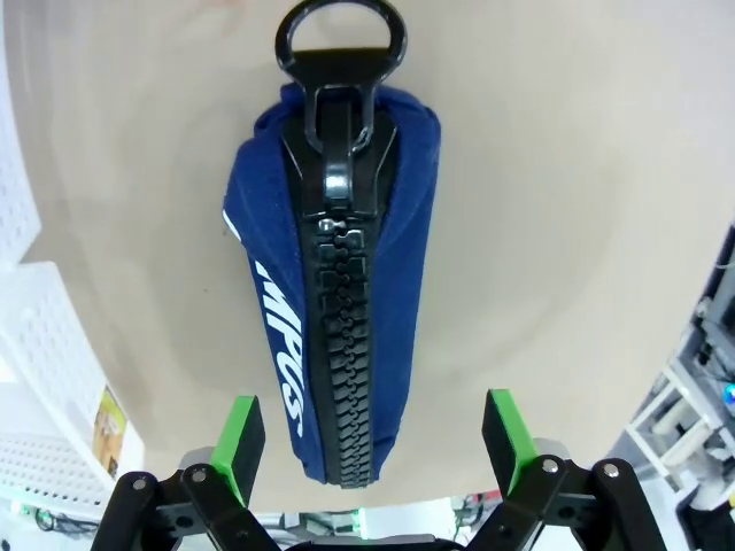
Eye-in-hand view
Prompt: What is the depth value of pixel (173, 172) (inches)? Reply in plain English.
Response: Along the camera's viewing axis, pixel (173, 172) is 7.4in out.

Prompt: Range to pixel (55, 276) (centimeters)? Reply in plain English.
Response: From where the picture was taken, pixel (55, 276) is about 20.3cm away.

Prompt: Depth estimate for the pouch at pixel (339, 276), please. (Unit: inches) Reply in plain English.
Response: Along the camera's viewing axis, the pouch at pixel (339, 276) is 4.8in out.

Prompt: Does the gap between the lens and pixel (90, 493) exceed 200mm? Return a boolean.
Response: True

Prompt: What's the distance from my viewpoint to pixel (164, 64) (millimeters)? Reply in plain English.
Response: Pixel (164, 64) appears at a camera distance of 157mm.

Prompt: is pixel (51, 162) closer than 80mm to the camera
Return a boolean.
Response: False

